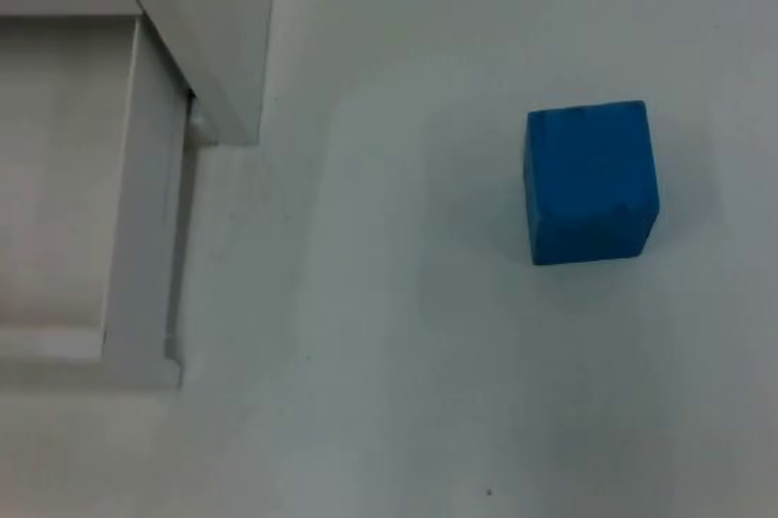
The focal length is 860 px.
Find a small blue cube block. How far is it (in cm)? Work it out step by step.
Pixel: (588, 157)
Endpoints: (584, 107), (598, 259)
Size in pixels = sqrt((598 - 584)**2 + (259 - 107)**2) = 153 px
Real size ~ 6.5 cm
Depth = focal length * real size / size in pixels = 860 * 6.5 / 153 = 36.5 cm
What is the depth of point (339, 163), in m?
0.413
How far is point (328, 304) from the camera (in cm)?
39.1
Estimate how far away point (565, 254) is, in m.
0.380
